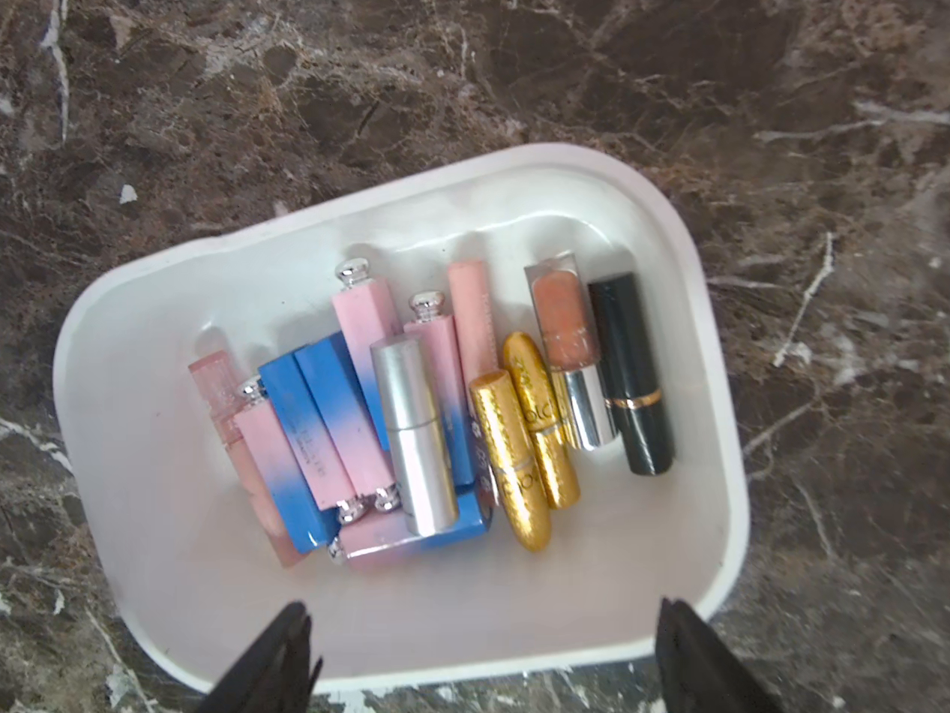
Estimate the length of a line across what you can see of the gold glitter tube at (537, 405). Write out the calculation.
Physical size ≈ 7.4 cm
Opposite edges: (514, 332), (569, 505)
Apparent size = √((569 - 514)² + (505 - 332)²) = 182 px
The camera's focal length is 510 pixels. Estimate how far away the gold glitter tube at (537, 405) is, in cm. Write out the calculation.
Depth = focal length · physical size / apparent size = 510 · 7.4 / 182 = 20.7 cm
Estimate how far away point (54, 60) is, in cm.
25.5
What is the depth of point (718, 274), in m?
0.215
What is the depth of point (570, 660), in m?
0.175
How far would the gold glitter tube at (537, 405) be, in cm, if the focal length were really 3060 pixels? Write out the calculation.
Depth = focal length · physical size / apparent size = 3060 · 7.4 / 182 = 124.4 cm
